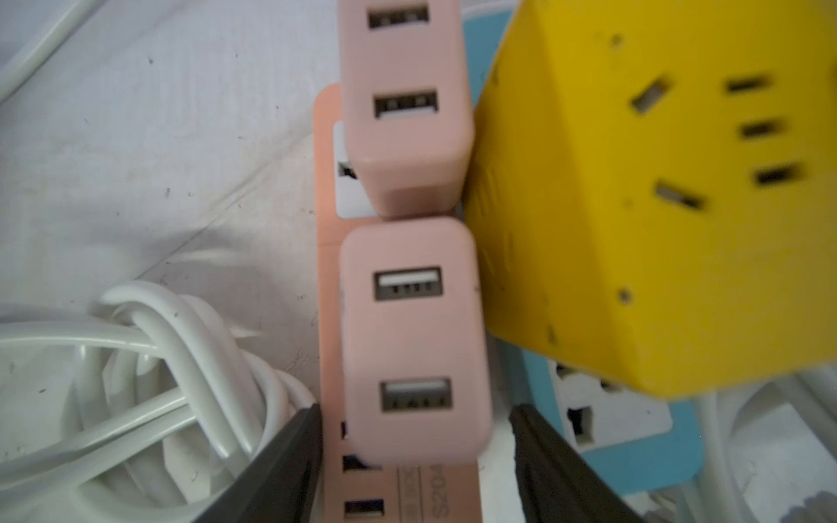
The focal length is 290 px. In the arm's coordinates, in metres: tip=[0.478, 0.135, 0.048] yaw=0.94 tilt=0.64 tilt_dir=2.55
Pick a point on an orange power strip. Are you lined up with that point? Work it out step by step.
Orange power strip: pixel (399, 494)
Going straight down, the gripper lands at: (417, 397)
Offset right in the image ≈ -0.005 m
Offset up in the image ≈ -0.019 m
Image right, in the arm's axes = (cos(yaw), sin(yaw)) = (cos(0.94), sin(0.94)) = (0.590, 0.808)
Image up, in the arm's axes = (-sin(yaw), cos(yaw)) = (-0.808, 0.590)
Move = offset right × image right + offset up × image up = -0.005 × (0.590, 0.808) + (-0.019) × (-0.808, 0.590) = (0.012, -0.015) m
Goal = tip + move = (0.478, 0.135) + (0.012, -0.015) = (0.490, 0.120) m
Length of the move = √(0.012² + (-0.015)²) = 0.019 m
Lined up (within 0.02 m)? 0.019 < 0.02, so yes
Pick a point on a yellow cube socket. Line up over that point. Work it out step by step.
Yellow cube socket: pixel (652, 186)
Going straight down, the gripper lands at: (417, 397)
Offset right in the image ≈ 0.037 m
Offset up in the image ≈ 0.051 m
Image right, in the arm's axes = (cos(yaw), sin(yaw)) = (cos(0.94), sin(0.94)) = (0.590, 0.808)
Image up, in the arm's axes = (-sin(yaw), cos(yaw)) = (-0.808, 0.590)
Move = offset right × image right + offset up × image up = 0.037 × (0.590, 0.808) + 0.051 × (-0.808, 0.590) = (-0.019, 0.060) m
Goal = tip + move = (0.478, 0.135) + (-0.019, 0.060) = (0.459, 0.195) m
Length of the move = √((-0.019)² + 0.060²) = 0.063 m
Already lined up (within 0.02 m)? 0.063 ≥ 0.02, so no
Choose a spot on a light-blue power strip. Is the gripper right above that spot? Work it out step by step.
Light-blue power strip: pixel (655, 462)
Going straight down, the gripper lands at: (417, 397)
Offset right in the image ≈ 0.073 m
Offset up in the image ≈ -0.008 m
Image right, in the arm's axes = (cos(yaw), sin(yaw)) = (cos(0.94), sin(0.94)) = (0.590, 0.808)
Image up, in the arm's axes = (-sin(yaw), cos(yaw)) = (-0.808, 0.590)
Move = offset right × image right + offset up × image up = 0.073 × (0.590, 0.808) + (-0.008) × (-0.808, 0.590) = (0.050, 0.054) m
Goal = tip + move = (0.478, 0.135) + (0.050, 0.054) = (0.528, 0.189) m
Length of the move = √(0.050² + 0.054²) = 0.074 m
Lined up (within 0.02 m)? 0.074 ≥ 0.02, so no
